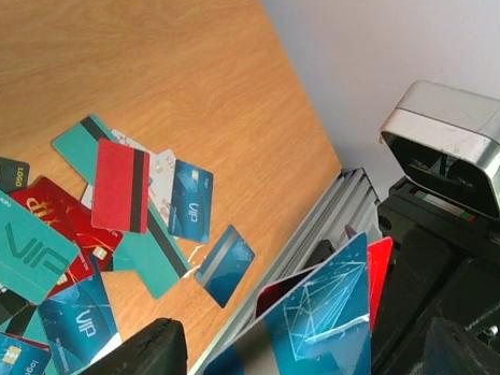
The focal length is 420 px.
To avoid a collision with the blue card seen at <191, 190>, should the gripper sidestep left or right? Right.
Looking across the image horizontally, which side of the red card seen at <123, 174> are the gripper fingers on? Right.
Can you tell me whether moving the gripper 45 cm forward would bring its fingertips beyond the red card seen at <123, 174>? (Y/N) Y.
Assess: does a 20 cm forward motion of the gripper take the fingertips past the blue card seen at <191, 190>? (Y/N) N.
